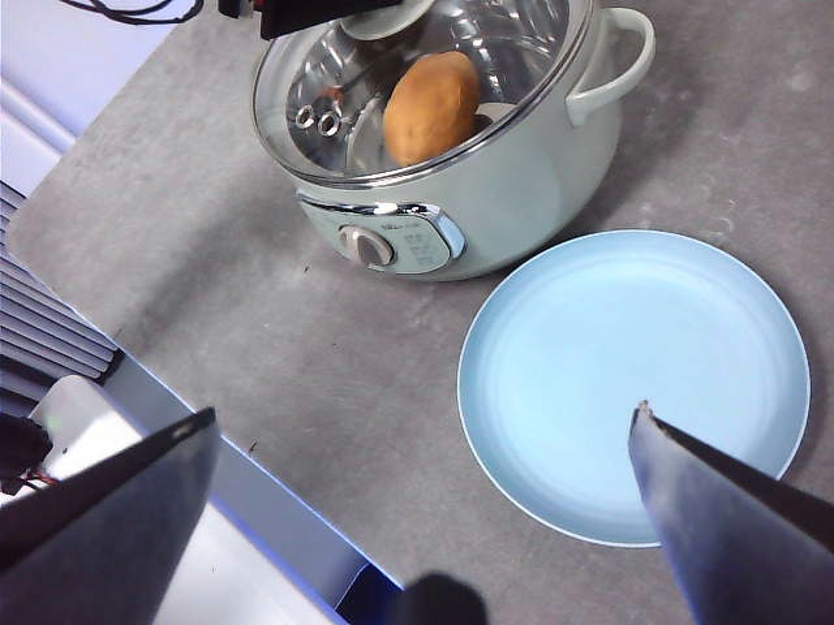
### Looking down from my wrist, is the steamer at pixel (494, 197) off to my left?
No

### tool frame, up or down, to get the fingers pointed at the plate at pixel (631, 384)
Down

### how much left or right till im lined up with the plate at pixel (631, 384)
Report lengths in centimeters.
Right by 12.8 cm

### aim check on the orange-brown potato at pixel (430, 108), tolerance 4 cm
No

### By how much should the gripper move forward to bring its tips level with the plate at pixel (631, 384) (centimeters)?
21.0 cm

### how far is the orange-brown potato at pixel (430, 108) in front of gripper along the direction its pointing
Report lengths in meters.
0.314 m

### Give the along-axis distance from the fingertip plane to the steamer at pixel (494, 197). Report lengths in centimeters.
24.4 cm

